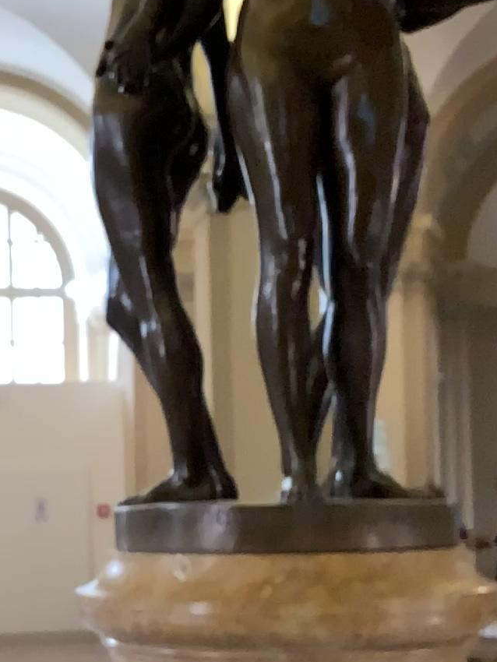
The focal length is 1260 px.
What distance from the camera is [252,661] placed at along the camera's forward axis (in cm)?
139

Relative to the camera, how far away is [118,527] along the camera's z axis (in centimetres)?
154

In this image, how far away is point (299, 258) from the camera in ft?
4.93

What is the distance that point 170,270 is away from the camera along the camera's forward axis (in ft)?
5.40

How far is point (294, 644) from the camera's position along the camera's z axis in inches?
54.2

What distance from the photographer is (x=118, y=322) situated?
1650 mm

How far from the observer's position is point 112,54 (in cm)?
152

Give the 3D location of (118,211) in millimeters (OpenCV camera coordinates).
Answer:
(-165, -151, 1613)

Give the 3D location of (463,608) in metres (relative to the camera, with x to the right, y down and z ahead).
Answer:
(0.25, 0.32, 1.45)

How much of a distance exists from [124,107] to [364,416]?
0.49m

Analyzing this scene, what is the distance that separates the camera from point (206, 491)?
1639 millimetres

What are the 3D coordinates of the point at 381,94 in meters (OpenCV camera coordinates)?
(0.15, -0.27, 1.53)

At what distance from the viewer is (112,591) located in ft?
4.75
